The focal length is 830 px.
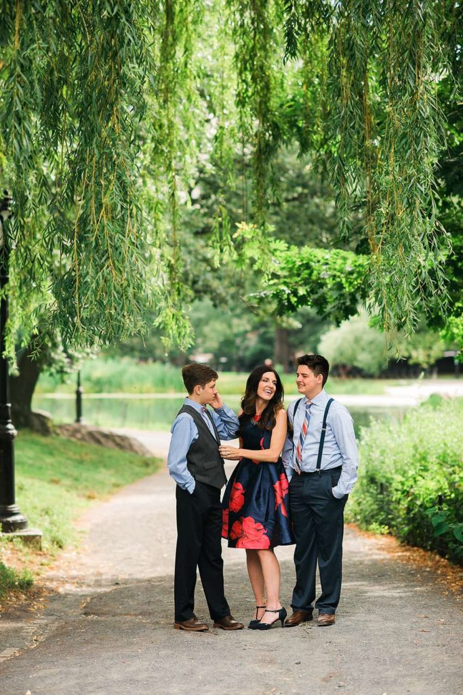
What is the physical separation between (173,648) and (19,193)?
3.15 metres

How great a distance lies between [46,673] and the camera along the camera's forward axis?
4785 mm

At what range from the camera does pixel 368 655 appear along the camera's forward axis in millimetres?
4984

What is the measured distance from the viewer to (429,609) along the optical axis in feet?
20.6

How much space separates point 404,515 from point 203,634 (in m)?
4.61

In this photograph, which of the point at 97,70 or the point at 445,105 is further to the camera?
the point at 445,105

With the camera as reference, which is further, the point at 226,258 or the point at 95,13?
the point at 226,258

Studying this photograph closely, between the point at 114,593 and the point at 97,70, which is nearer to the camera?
the point at 97,70

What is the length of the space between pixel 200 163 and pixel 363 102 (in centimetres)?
817

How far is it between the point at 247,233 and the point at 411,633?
4.42 metres

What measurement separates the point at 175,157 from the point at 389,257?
2876mm

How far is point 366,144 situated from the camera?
19.7 feet

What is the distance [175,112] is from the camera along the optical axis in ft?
25.2

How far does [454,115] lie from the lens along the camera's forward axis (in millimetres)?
7340

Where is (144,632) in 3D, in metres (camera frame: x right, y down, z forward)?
(-0.61, 2.01, 5.89)

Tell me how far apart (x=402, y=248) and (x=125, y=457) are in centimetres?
1520

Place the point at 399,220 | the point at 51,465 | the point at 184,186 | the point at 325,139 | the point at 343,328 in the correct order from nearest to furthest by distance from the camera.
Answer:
the point at 399,220, the point at 325,139, the point at 184,186, the point at 51,465, the point at 343,328

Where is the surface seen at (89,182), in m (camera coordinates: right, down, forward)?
(-0.94, -1.09, 5.53)

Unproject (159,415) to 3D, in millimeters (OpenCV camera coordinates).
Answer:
(-3045, 2887, 35312)

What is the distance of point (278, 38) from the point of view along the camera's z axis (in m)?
7.94

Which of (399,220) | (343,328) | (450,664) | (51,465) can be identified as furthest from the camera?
(343,328)

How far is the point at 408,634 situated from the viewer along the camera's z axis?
5.46 metres

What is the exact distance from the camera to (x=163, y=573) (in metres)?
8.98
